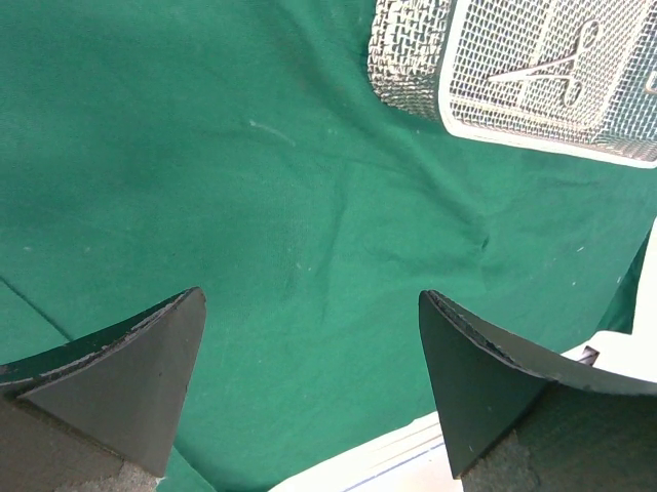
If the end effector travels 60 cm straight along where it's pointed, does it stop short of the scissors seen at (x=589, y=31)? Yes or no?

no

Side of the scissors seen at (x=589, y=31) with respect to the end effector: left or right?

right

